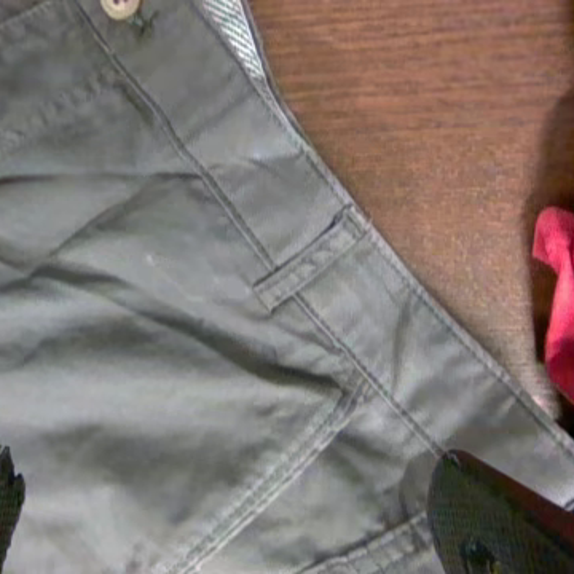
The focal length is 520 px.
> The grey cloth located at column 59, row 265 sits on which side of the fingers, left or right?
left
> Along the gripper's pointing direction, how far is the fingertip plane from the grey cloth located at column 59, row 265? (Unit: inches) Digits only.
5.0
